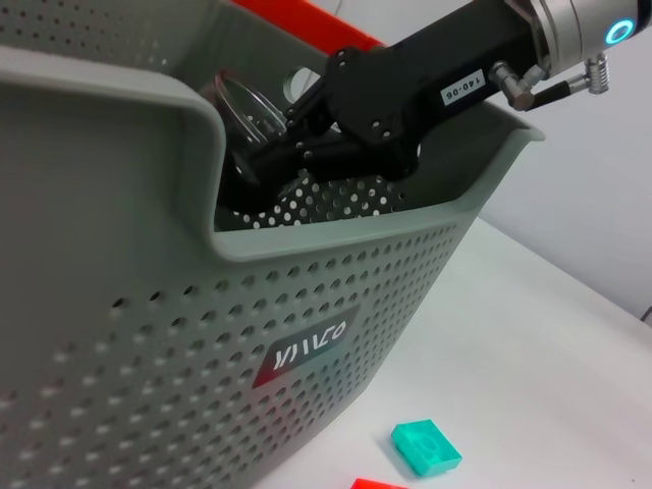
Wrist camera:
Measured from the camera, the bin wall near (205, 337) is 172 mm away.
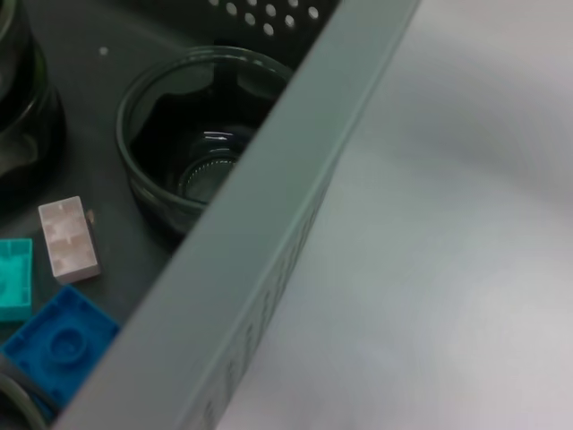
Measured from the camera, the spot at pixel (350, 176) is 254 mm away.
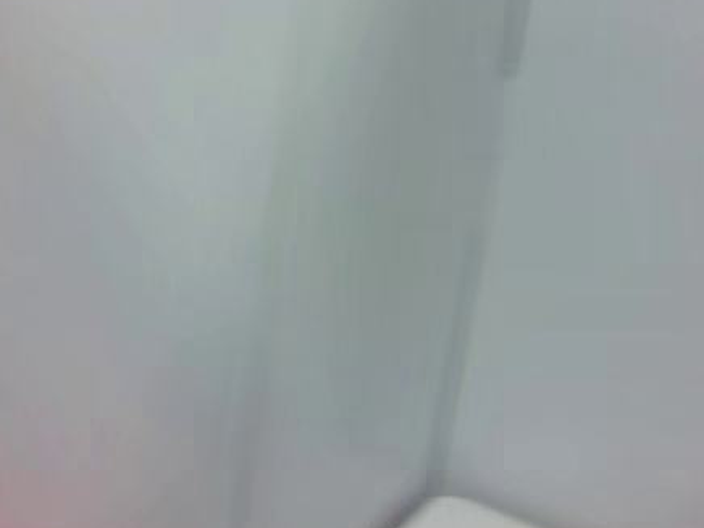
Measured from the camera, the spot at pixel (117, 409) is 475 mm away.
